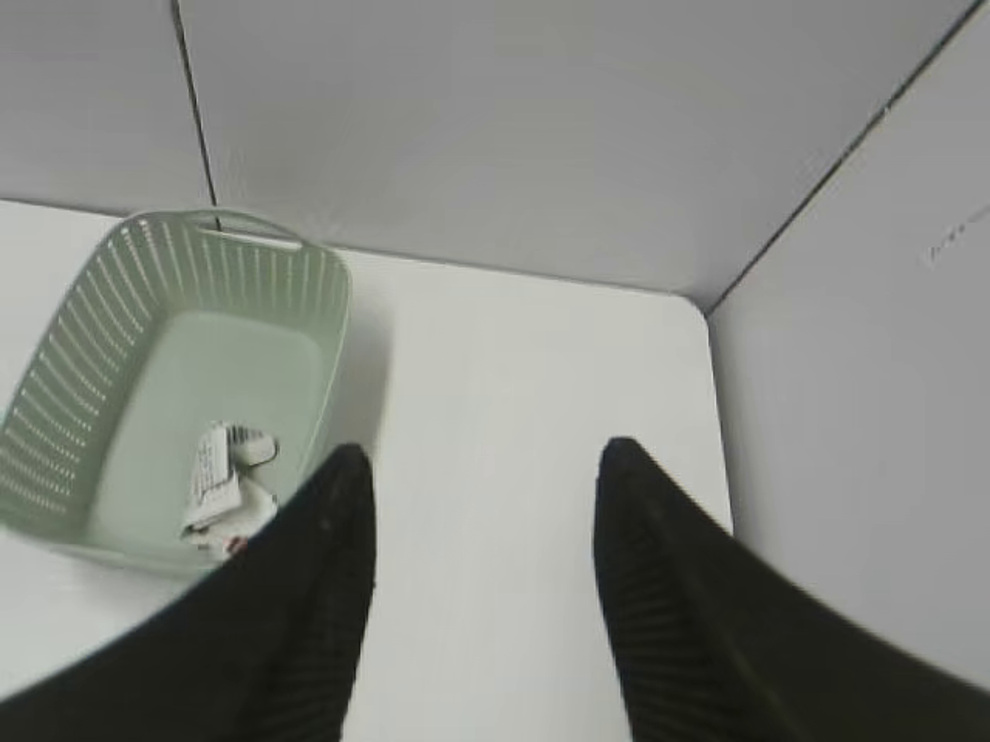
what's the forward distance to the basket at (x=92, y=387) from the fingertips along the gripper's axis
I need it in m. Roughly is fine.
0.31 m along the approach axis.
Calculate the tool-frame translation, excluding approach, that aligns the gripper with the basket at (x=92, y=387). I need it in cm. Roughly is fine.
It's 23 cm to the left and 14 cm down.
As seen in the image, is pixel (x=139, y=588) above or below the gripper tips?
Pixel (x=139, y=588) appears below the gripper tips in the image.
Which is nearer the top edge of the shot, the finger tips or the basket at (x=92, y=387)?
The basket at (x=92, y=387) is nearer the top of the shot than the finger tips.
